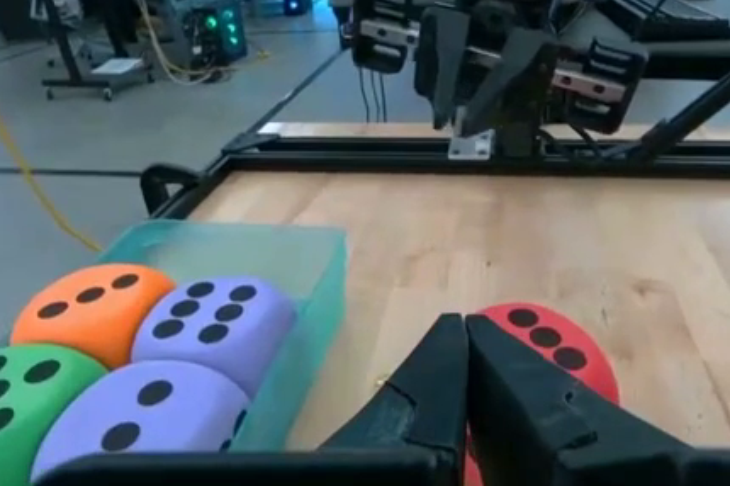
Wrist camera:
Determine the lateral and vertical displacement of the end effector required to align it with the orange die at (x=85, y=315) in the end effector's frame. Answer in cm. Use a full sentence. The alignment correction needed for the orange die at (x=85, y=315) in the gripper's frame is 20.6 centimeters left and 10.0 centimeters down.
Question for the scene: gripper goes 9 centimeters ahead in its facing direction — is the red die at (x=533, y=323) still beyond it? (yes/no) yes
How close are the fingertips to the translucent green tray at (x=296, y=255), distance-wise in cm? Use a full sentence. Measured from the fingertips, the translucent green tray is 35.0 centimeters away.
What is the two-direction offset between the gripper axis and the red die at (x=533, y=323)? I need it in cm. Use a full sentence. To line the gripper up with the red die at (x=533, y=323) in its own frame, it should move 5.6 centimeters right and 9.3 centimeters down.
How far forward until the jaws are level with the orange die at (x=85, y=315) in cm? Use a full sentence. Moving straight along its axis, the tool tip reaches the level of the orange die at (x=85, y=315) after 19.4 centimeters.
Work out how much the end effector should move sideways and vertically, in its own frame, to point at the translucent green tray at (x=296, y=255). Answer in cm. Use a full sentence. To line the gripper up with the translucent green tray at (x=296, y=255) in its own frame, it should move 10.5 centimeters left and 11.0 centimeters down.
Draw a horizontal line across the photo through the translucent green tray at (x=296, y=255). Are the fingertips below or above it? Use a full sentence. In the photo, the fingertips are below the translucent green tray at (x=296, y=255).
